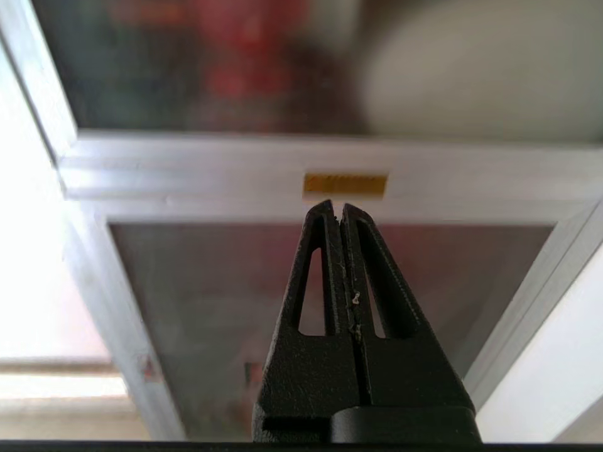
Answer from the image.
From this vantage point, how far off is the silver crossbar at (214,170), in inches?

About 17.6in

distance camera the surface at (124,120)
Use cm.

About 41.0cm

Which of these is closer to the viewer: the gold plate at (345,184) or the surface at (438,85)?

The surface at (438,85)

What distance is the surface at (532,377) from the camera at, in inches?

About 26.7in

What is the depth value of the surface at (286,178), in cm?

About 45.4cm

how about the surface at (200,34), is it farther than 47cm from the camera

No

